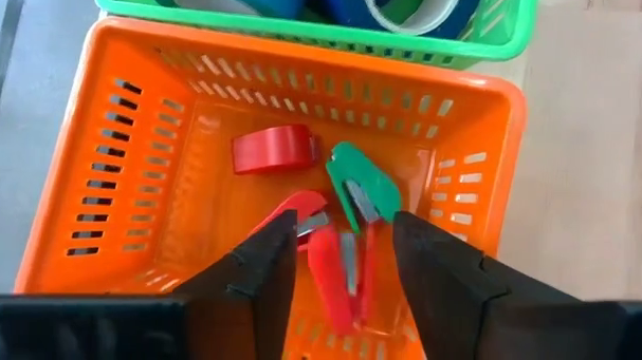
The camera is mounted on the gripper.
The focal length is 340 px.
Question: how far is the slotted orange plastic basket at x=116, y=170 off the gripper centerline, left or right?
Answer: Estimate: 0.095 m left.

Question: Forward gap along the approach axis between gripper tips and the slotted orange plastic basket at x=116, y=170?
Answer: Estimated 0.038 m.

